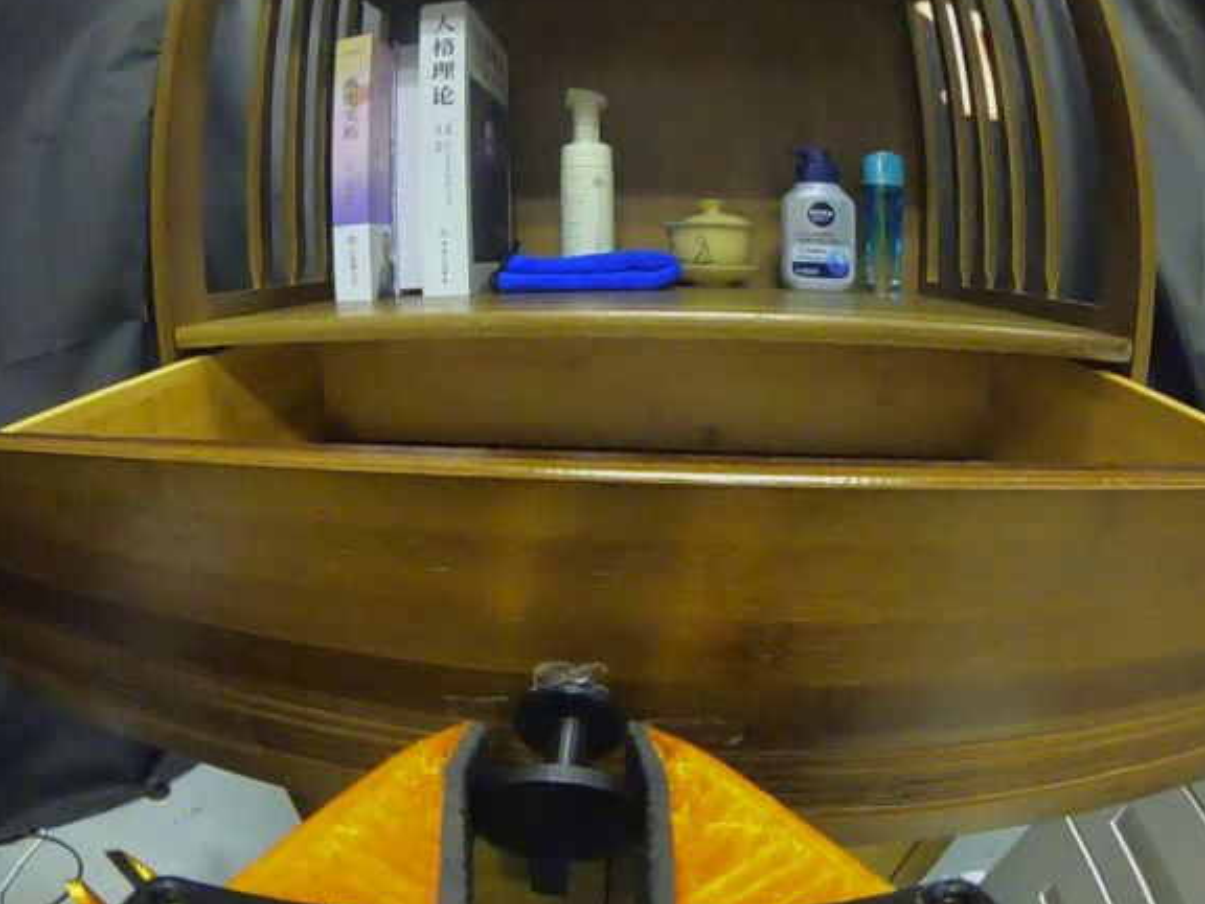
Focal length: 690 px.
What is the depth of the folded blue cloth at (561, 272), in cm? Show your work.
Actual size: about 13.4 cm
Opposite edges: (496, 275), (680, 268)
Size in pixels = sqrt((680 - 496)^2 + (275 - 268)^2) = 184 px
Distance = focal length * actual size / size in pixels = 690 * 13.4 / 184 = 50.2 cm
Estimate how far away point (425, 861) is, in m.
0.086
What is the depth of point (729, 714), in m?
0.152
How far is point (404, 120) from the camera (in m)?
0.440
